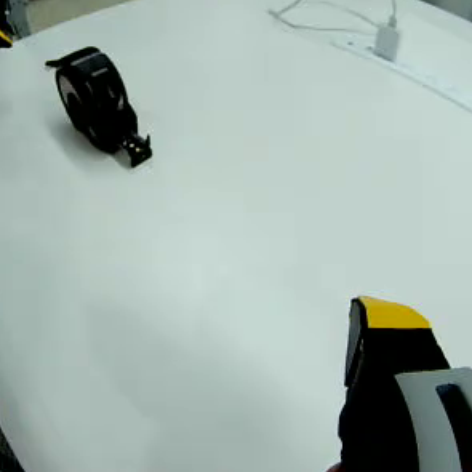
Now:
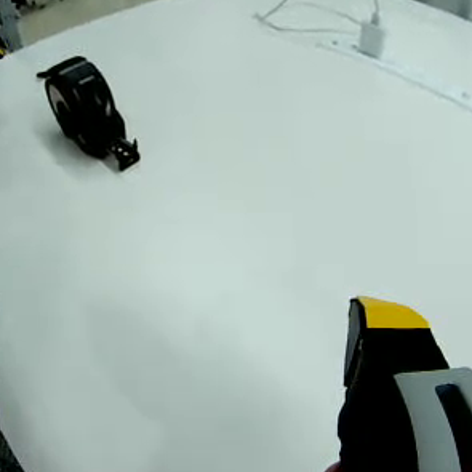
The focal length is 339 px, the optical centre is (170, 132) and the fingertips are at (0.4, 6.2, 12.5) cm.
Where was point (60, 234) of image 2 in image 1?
[66, 230]
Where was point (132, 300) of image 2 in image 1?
[138, 301]
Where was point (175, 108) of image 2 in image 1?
[188, 102]
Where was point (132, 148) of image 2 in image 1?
[144, 143]
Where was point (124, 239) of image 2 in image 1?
[132, 237]
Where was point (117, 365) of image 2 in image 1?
[121, 369]
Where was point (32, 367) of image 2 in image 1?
[32, 365]
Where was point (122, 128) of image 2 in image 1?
[134, 123]
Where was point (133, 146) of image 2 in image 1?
[146, 142]
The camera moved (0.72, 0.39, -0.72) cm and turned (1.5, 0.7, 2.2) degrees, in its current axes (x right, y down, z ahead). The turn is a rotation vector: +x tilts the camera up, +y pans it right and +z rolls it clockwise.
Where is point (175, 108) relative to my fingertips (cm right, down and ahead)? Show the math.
Match in image 1: (188, 102)
Lens distortion: small
Without the rotation = (188, 102) rotated by (-1.5, -0.7, -2.2) degrees = (183, 110)
Disparity in x = 183 - 175 = 8 px, too small to triangulate
Estimated depth: about 37.5 cm
Right of the camera = (x - centre x) * depth / focal length = (175 - 170) * 37.5 / 339 = 0.6 cm
Down from the camera = (y - centre y) * depth / focal length = (108 - 132) * 37.5 / 339 = -2.7 cm
Offset = (right, down, depth) - fingertips = (0.6, -2.7, 37.5) - (0.4, 6.2, 12.5) = (0.2, -8.9, 25.0) cm
If I closed now, would that point be between the fingertips? no
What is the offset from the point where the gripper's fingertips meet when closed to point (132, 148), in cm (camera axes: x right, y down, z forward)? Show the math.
Match in image 1: (144, 143)
Lens distortion: small
Without the rotation = (144, 143) rotated by (-1.5, -0.7, -2.2) degrees = (140, 153)
Disparity in x = 140 - 132 = 8 px, too small to triangulate
Estimated depth: about 30.7 cm
Right of the camera = (x - centre x) * depth / focal length = (132 - 170) * 30.7 / 339 = -3.4 cm
Down from the camera = (y - centre y) * depth / focal length = (148 - 132) * 30.7 / 339 = 1.4 cm
Offset = (right, down, depth) - fingertips = (-3.4, 1.4, 30.7) - (0.4, 6.2, 12.5) = (-3.8, -4.8, 18.2) cm
If I closed now, would that point be between the fingertips? no
